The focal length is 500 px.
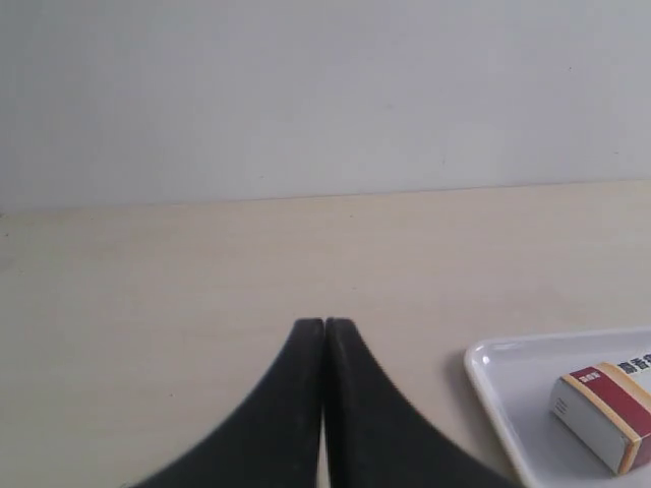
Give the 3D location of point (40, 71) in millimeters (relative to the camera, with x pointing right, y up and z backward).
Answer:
(-328, 174, -586)

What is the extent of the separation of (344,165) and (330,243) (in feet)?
0.464

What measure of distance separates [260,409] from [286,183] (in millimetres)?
614

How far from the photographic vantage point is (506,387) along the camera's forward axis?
37.7cm

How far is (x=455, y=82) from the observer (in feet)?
2.074

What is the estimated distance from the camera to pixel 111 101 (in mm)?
610

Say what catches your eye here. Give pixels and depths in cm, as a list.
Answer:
- box (609, 411): 31.0 cm
- tray (488, 356): 40.2 cm

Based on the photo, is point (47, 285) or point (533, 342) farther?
point (47, 285)

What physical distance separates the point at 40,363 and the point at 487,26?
581mm

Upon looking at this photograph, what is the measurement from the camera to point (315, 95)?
62.6 centimetres

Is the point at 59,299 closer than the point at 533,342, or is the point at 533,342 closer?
the point at 533,342

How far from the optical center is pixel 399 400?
0.269 feet

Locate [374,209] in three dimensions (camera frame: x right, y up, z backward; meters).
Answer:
(0.068, 0.015, -0.663)

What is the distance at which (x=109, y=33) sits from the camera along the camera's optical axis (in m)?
0.569

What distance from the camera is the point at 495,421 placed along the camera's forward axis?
13.36 inches

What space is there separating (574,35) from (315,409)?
0.663m

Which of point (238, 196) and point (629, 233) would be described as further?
point (238, 196)

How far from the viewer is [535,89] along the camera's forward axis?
2.120 ft
